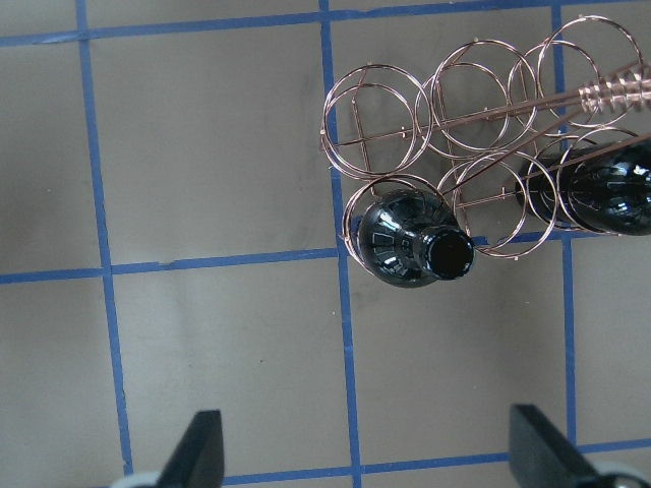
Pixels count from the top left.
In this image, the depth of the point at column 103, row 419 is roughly 502 mm.
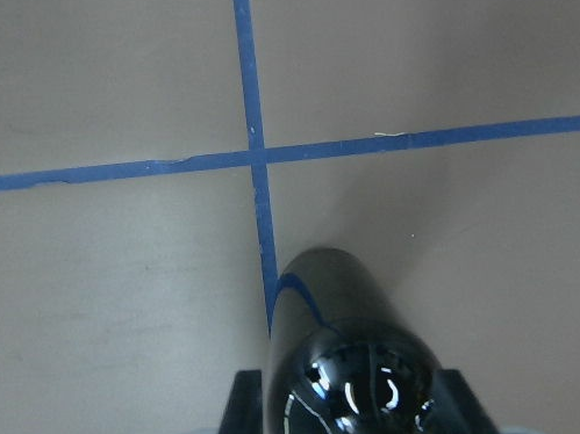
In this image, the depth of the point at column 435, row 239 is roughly 352 mm.
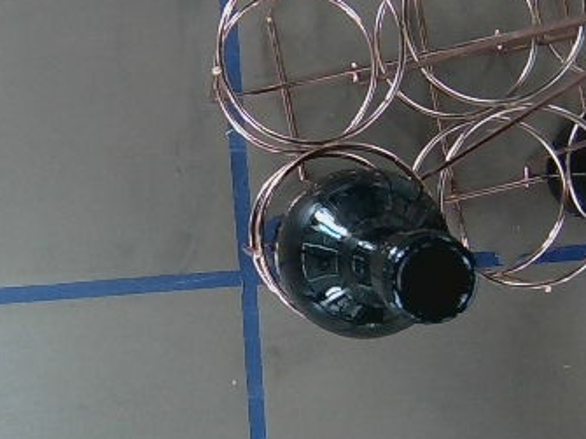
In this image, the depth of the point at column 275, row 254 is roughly 352 mm.
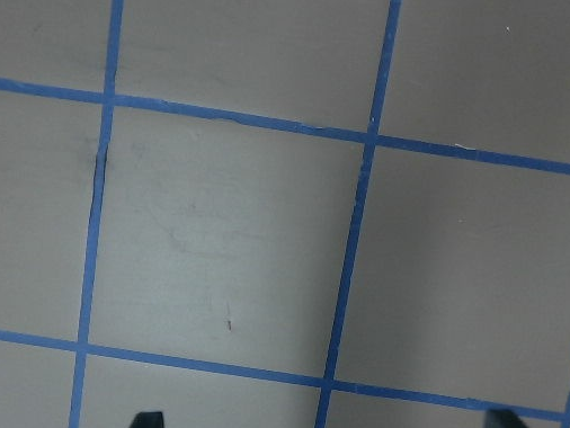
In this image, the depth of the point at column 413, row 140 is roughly 480 mm.
